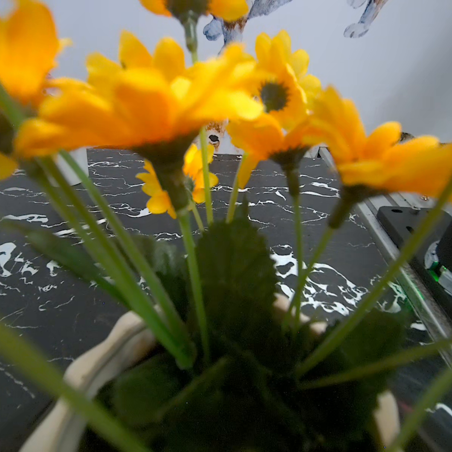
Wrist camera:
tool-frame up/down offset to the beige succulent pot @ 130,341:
0.8 cm up.
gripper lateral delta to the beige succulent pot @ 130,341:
3.4 cm to the left.
